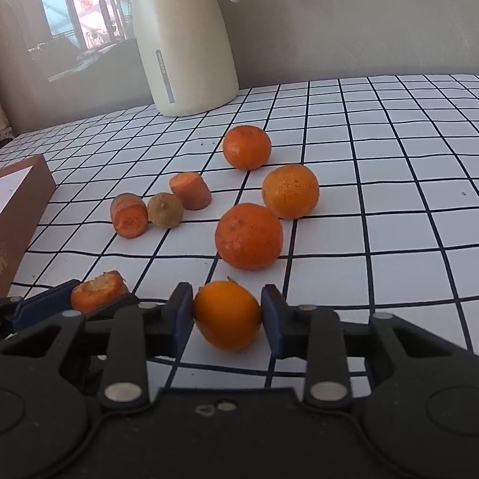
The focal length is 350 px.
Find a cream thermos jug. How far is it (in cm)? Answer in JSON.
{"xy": [177, 18], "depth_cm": 41.4}
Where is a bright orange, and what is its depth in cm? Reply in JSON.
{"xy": [250, 233], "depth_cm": 19.0}
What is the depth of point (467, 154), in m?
0.256
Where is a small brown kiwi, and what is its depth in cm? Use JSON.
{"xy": [164, 207], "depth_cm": 25.1}
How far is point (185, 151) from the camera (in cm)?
38.2
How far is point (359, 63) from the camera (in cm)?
50.4
